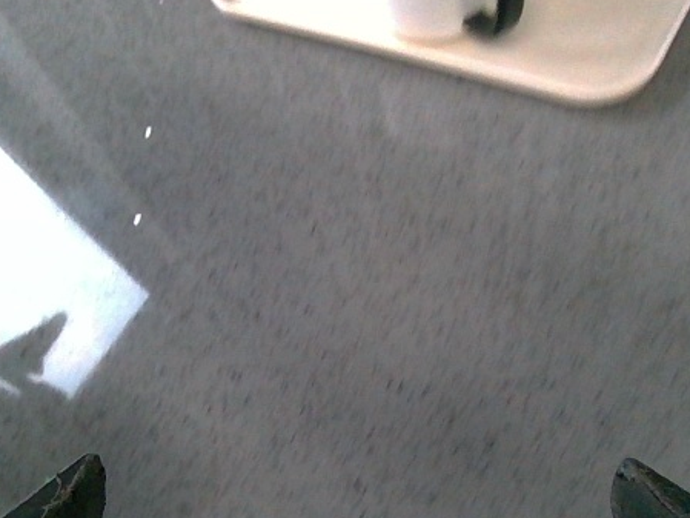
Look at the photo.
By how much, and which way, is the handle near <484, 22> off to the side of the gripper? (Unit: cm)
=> Right by 9.3 cm.
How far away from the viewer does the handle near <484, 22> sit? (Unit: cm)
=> 35.5 cm.
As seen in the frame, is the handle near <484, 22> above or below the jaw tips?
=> Above.
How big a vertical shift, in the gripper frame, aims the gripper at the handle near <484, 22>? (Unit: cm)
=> Up by 5.2 cm.
